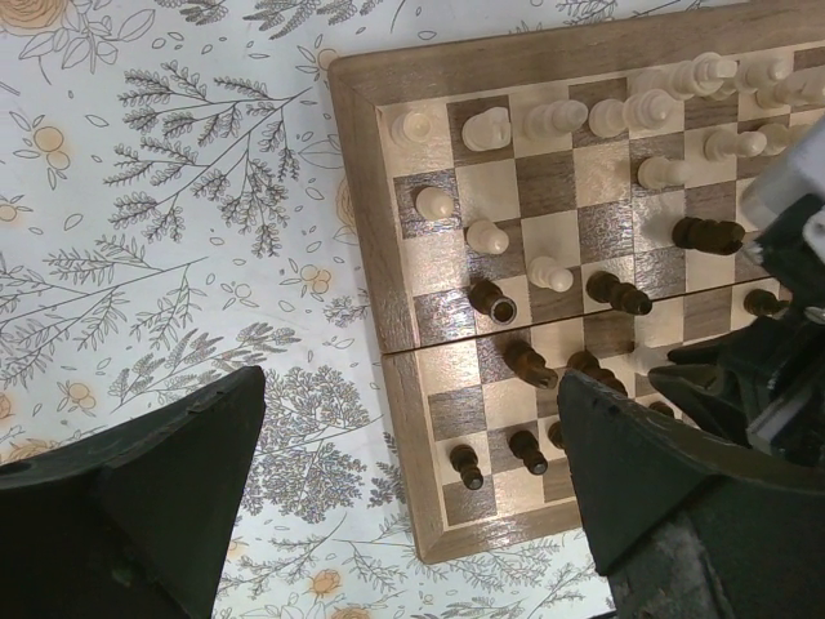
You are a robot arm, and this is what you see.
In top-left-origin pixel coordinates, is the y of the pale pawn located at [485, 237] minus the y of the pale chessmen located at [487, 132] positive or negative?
positive
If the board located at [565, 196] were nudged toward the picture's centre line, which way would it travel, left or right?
left
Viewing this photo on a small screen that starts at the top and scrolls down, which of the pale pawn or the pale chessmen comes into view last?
the pale pawn
